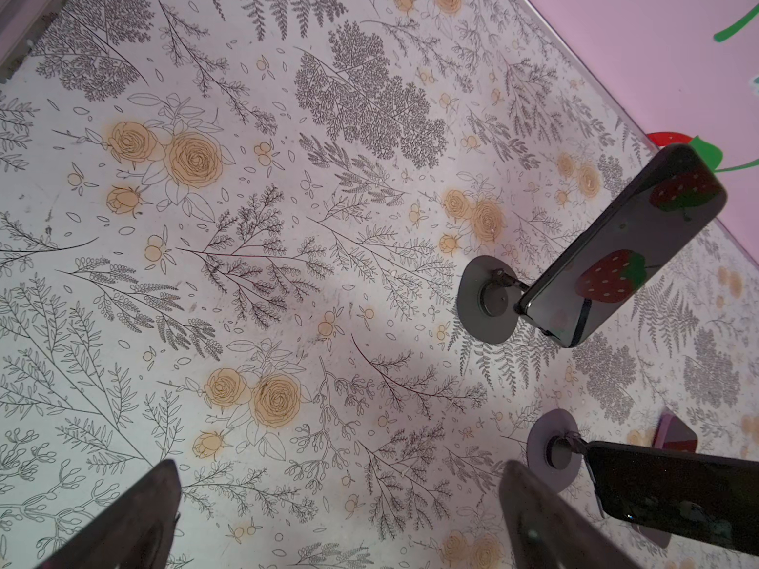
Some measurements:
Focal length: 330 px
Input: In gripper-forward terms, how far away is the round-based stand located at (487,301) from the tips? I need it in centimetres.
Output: 21.5 centimeters
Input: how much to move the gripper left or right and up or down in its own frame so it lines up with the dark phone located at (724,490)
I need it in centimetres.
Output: Right by 27.6 centimeters; down by 14.1 centimeters
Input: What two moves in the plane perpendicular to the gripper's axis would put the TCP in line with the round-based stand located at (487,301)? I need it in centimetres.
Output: Right by 13.9 centimeters; down by 6.8 centimeters
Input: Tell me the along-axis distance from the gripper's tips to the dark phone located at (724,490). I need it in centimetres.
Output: 8.6 centimeters
